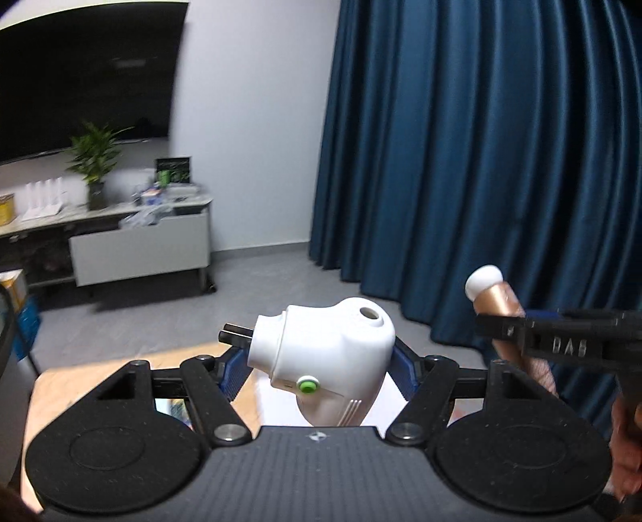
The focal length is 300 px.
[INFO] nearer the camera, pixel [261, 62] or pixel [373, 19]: Pixel [373, 19].
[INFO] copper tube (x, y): [498, 304]
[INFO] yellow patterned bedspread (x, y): Not visible.
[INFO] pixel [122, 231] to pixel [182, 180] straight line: 0.50 m.
